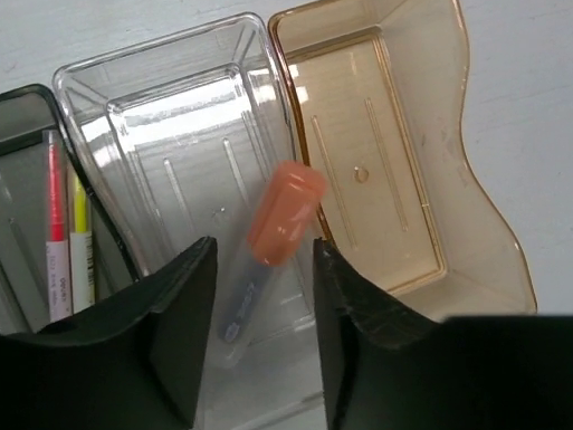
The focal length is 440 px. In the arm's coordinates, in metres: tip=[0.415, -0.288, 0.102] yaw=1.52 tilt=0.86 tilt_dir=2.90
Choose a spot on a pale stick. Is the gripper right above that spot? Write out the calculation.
Pale stick: at (78, 222)
Going straight down, the gripper lands at: (247, 234)
Offset right in the image ~ -0.078 m
Offset up in the image ~ 0.003 m
Image right, in the arm's axes = (cos(yaw), sin(yaw)) = (cos(1.52), sin(1.52)) = (0.051, 0.999)
Image up, in the arm's axes = (-sin(yaw), cos(yaw)) = (-0.999, 0.051)
Move = offset right * image right + offset up * image up = -0.078 * (0.051, 0.999) + 0.003 * (-0.999, 0.051) = (-0.007, -0.078) m
Goal = tip + move = (0.415, -0.288) + (-0.007, -0.078) = (0.408, -0.366) m
Distance to move = sqrt((-0.007)**2 + (-0.078)**2) = 0.078 m
Lined up (within 0.02 m)? 0.078 >= 0.02, so no
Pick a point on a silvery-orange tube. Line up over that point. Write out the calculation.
Silvery-orange tube: at (270, 251)
Going straight down, the gripper lands at: (247, 234)
Offset right in the image ~ 0.009 m
Offset up in the image ~ -0.007 m
Image right, in the arm's axes = (cos(yaw), sin(yaw)) = (cos(1.52), sin(1.52)) = (0.051, 0.999)
Image up, in the arm's axes = (-sin(yaw), cos(yaw)) = (-0.999, 0.051)
Move = offset right * image right + offset up * image up = 0.009 * (0.051, 0.999) + (-0.007) * (-0.999, 0.051) = (0.007, 0.009) m
Goal = tip + move = (0.415, -0.288) + (0.007, 0.009) = (0.422, -0.279) m
Distance to move = sqrt(0.007**2 + 0.009**2) = 0.011 m
Already lined up (within 0.02 m)? 0.011 < 0.02, so yes
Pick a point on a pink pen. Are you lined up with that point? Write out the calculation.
Pink pen: at (55, 207)
Going straight down, the gripper lands at: (247, 234)
Offset right in the image ~ -0.089 m
Offset up in the image ~ 0.011 m
Image right, in the arm's axes = (cos(yaw), sin(yaw)) = (cos(1.52), sin(1.52)) = (0.051, 0.999)
Image up, in the arm's axes = (-sin(yaw), cos(yaw)) = (-0.999, 0.051)
Move = offset right * image right + offset up * image up = -0.089 * (0.051, 0.999) + 0.011 * (-0.999, 0.051) = (-0.016, -0.088) m
Goal = tip + move = (0.415, -0.288) + (-0.016, -0.088) = (0.399, -0.376) m
Distance to move = sqrt((-0.016)**2 + (-0.088)**2) = 0.089 m
Lined up (within 0.02 m)? 0.089 >= 0.02, so no
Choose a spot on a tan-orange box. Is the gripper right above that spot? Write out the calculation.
Tan-orange box: at (376, 95)
Going straight down, the gripper lands at: (247, 234)
Offset right in the image ~ 0.078 m
Offset up in the image ~ 0.070 m
Image right, in the arm's axes = (cos(yaw), sin(yaw)) = (cos(1.52), sin(1.52)) = (0.051, 0.999)
Image up, in the arm's axes = (-sin(yaw), cos(yaw)) = (-0.999, 0.051)
Move = offset right * image right + offset up * image up = 0.078 * (0.051, 0.999) + 0.070 * (-0.999, 0.051) = (-0.066, 0.081) m
Goal = tip + move = (0.415, -0.288) + (-0.066, 0.081) = (0.349, -0.207) m
Distance to move = sqrt((-0.066)**2 + 0.081**2) = 0.104 m
Lined up (within 0.02 m)? 0.104 >= 0.02, so no
